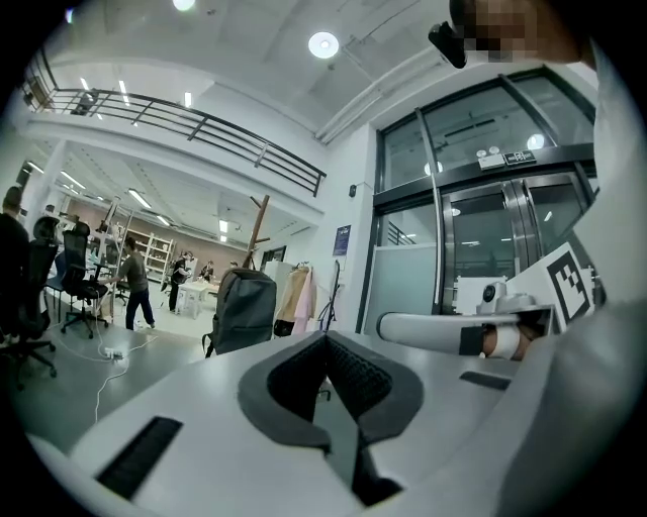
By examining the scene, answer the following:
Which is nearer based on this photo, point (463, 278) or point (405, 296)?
point (463, 278)

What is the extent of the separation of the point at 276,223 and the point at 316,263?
8.732 feet

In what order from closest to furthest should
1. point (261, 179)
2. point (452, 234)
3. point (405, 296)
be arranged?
point (452, 234)
point (405, 296)
point (261, 179)

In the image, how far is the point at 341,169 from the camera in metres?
2.80

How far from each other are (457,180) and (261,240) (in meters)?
2.04

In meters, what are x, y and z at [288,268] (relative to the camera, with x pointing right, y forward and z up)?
(-0.700, 3.011, -0.216)

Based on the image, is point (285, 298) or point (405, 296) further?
point (285, 298)

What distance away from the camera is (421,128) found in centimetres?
176.4

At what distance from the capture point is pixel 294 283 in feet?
6.44

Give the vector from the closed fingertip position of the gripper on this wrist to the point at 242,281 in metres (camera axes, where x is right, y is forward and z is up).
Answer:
(-0.409, 0.587, -0.065)

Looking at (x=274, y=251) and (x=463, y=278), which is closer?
(x=463, y=278)

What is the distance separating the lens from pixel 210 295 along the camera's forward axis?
5.27 metres

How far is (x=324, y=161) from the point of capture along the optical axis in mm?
3403

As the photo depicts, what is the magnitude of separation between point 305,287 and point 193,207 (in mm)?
4148

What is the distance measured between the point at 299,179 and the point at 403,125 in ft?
7.97

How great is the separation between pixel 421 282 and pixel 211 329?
4.02 metres

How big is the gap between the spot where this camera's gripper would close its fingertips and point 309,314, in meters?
2.09

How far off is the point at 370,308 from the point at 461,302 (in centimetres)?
112.2

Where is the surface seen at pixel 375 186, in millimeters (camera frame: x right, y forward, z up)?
(861, 2330, 1182)

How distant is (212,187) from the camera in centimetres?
200.1

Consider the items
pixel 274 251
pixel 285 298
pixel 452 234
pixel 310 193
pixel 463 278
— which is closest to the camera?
pixel 463 278

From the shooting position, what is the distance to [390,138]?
2.51 metres

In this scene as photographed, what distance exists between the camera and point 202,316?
11.001 feet

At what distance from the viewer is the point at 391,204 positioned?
2.08 m

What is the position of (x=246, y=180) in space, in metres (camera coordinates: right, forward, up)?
(-1.235, 2.140, 1.236)

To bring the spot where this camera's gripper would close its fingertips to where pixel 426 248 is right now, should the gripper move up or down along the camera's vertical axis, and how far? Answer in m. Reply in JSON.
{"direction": "up", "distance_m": 0.152}

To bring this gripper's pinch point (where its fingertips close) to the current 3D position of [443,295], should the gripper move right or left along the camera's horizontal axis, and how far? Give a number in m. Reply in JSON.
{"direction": "right", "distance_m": 1.188}
